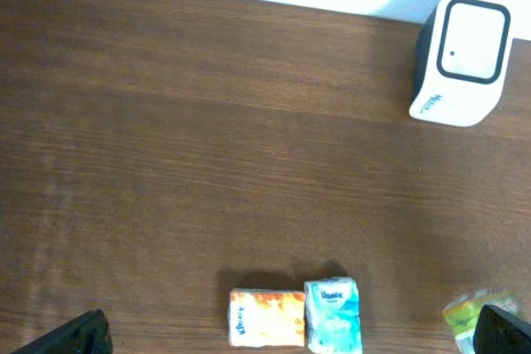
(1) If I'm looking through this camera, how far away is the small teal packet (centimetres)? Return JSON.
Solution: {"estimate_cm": 37.1}
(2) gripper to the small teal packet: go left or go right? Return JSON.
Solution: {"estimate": "right"}
